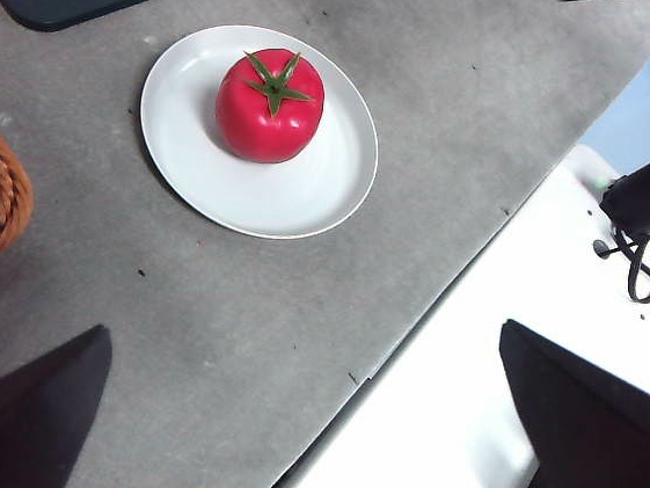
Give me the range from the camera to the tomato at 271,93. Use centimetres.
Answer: About 36.0 cm
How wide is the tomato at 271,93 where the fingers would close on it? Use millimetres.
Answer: About 74 mm
